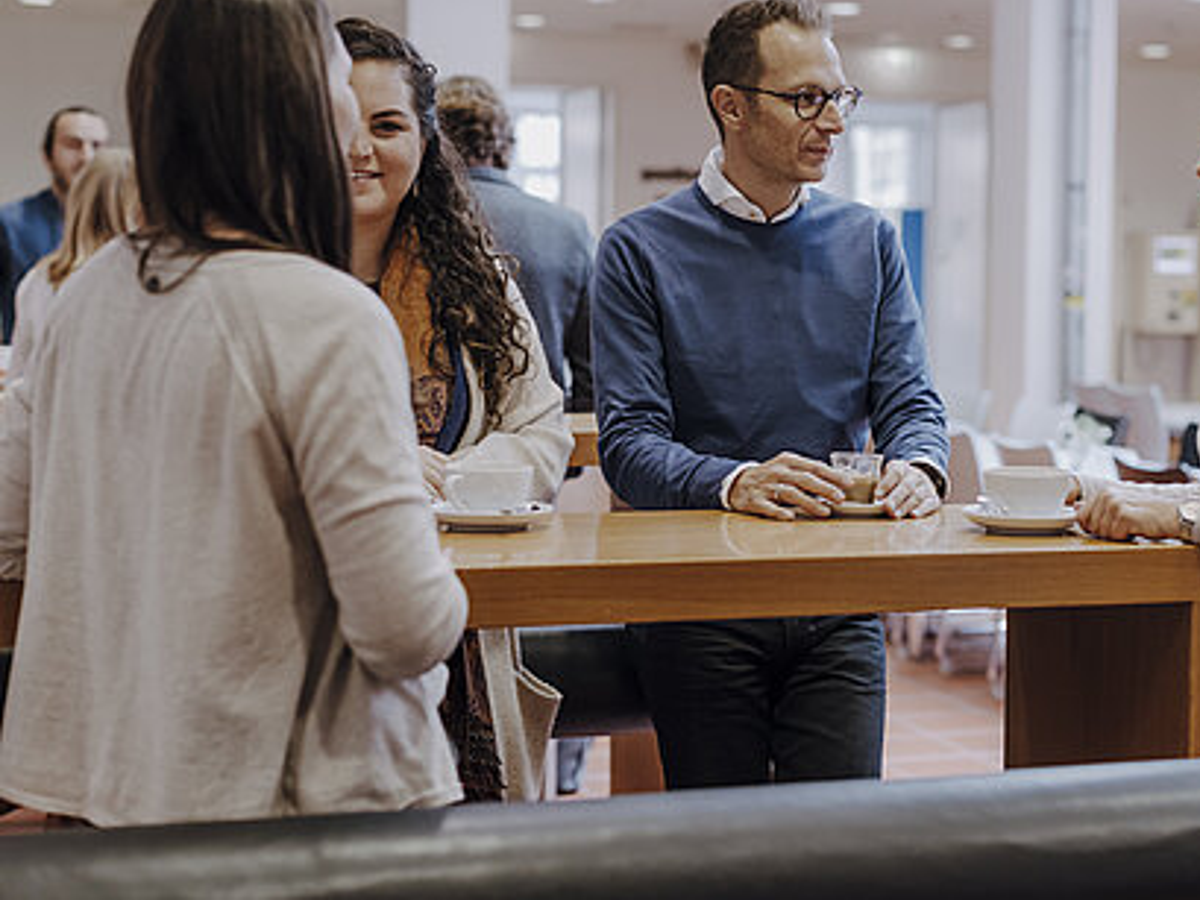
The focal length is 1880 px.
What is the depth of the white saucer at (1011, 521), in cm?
213.9
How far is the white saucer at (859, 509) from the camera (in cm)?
230.9
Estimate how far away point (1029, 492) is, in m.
2.168
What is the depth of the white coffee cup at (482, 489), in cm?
211.5
